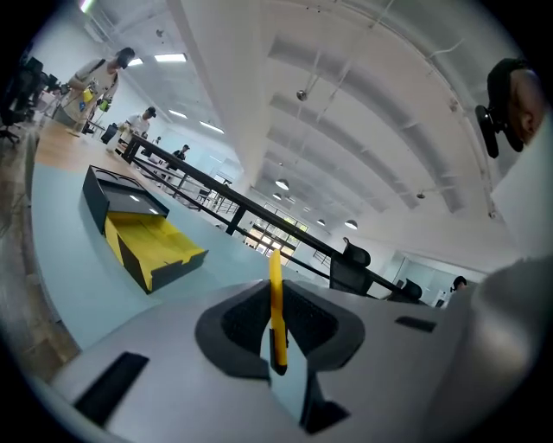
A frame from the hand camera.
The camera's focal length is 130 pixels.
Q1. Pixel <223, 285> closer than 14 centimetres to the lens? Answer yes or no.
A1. No

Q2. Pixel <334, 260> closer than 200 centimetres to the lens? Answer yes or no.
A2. Yes

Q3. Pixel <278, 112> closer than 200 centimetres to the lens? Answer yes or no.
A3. No

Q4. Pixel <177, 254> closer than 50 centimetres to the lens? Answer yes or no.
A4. Yes

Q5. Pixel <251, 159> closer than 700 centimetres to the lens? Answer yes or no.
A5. Yes

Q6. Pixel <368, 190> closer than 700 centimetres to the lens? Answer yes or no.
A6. Yes

